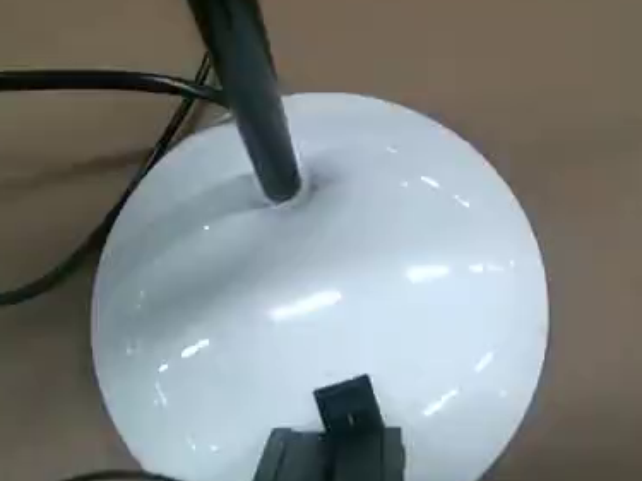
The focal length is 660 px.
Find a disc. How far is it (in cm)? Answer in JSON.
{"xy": [238, 302], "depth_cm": 19.7}
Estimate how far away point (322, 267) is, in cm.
19.9
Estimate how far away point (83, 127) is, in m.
0.226
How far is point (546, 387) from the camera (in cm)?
20.3
